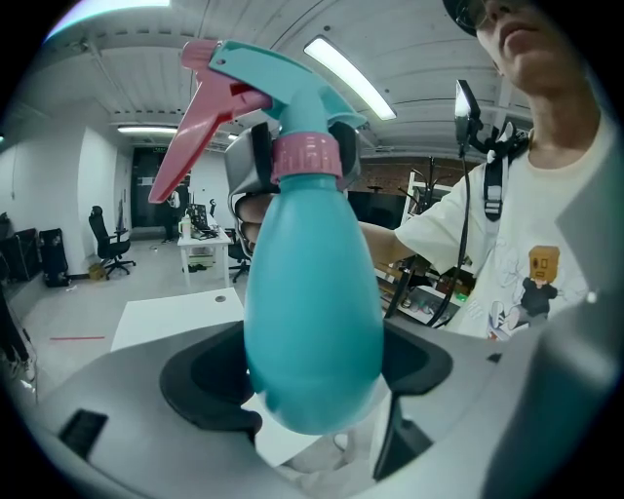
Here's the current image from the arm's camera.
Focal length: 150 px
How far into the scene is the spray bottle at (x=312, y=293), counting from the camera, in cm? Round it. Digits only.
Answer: 5
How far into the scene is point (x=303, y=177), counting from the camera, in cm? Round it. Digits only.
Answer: 6
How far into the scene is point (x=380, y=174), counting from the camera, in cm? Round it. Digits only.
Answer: 285
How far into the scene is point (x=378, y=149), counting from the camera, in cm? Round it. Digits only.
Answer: 269
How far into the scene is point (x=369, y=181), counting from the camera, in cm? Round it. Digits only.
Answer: 307
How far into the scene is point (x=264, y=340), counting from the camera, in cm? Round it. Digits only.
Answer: 5
